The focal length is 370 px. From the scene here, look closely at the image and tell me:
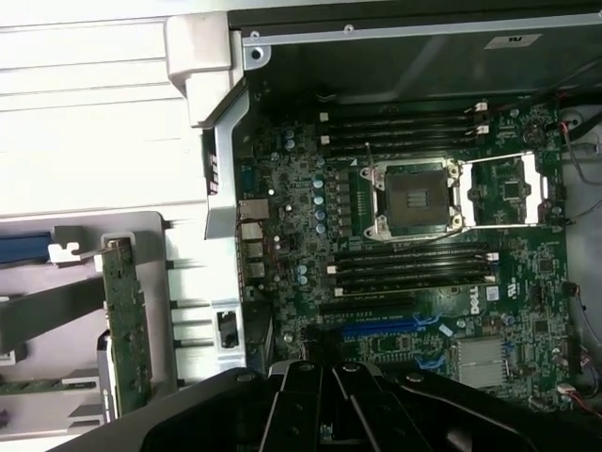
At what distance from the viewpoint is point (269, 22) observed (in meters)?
0.19

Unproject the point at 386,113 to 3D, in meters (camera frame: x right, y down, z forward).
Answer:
(0.080, -0.109, 0.344)

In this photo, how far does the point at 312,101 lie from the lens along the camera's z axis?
1.064 ft

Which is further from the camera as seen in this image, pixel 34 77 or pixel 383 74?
pixel 34 77

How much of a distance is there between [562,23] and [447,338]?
0.26 m

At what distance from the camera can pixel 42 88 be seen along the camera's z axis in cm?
35.7

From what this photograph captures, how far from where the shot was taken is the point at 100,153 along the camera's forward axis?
0.36 meters

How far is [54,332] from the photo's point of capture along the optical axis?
0.36 meters

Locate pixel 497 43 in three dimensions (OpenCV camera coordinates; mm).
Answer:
(129, -122, 239)

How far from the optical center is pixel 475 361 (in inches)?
13.65

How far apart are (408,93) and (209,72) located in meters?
0.20

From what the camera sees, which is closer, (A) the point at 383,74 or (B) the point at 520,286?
(A) the point at 383,74

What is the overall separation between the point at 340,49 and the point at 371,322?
239 mm

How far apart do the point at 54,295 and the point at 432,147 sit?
1.134 ft

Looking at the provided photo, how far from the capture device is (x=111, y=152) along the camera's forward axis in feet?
1.18

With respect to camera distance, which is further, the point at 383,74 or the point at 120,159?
the point at 120,159

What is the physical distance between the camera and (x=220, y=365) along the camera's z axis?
19.8 cm
